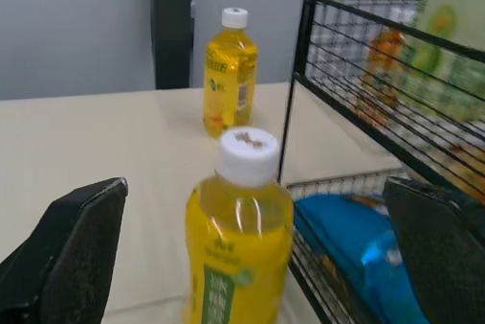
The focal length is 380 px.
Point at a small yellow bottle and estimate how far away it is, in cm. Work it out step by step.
Location: (230, 71)
Opposite edges: (205, 70), (254, 74)
Size in the image = √((254 − 205)² + (74 − 70)²) = 49 px
Physical size ≈ 6.1 cm
Distance = focal length × physical size ÷ size in the image = 380 × 6.1 ÷ 49 = 47.3 cm
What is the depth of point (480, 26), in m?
0.197
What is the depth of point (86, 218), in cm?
7.4
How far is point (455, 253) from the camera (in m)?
0.072
